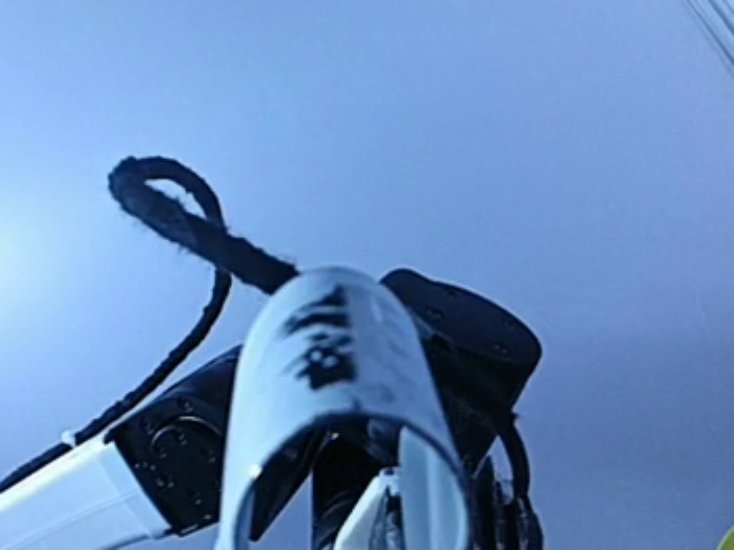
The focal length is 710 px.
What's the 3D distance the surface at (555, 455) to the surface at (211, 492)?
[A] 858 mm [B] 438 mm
[B] 438 mm
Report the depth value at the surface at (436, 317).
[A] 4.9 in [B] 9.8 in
[B] 9.8 in
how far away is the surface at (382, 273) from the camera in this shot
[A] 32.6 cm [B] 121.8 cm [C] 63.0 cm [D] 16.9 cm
[C] 63.0 cm
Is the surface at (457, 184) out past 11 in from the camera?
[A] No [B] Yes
[B] Yes
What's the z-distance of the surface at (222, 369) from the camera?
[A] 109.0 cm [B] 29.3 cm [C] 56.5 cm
[B] 29.3 cm
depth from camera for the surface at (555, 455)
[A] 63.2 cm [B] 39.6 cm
[A] 63.2 cm
